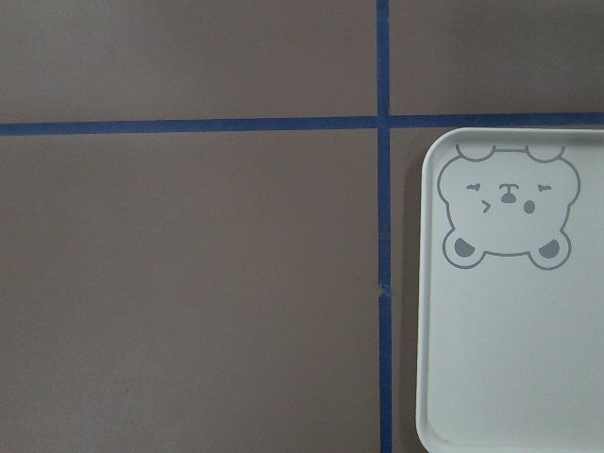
Measured from the camera, the surface at (177, 408) is 36.6 centimeters away.
The distance between the lens and the surface at (115, 195) is 36.2 centimeters.
The distance separating the surface at (248, 417) and the surface at (46, 130) is roughly 29.1 centimeters.
Measured from the camera, the surface at (248, 417) is 36.4 centimeters away.
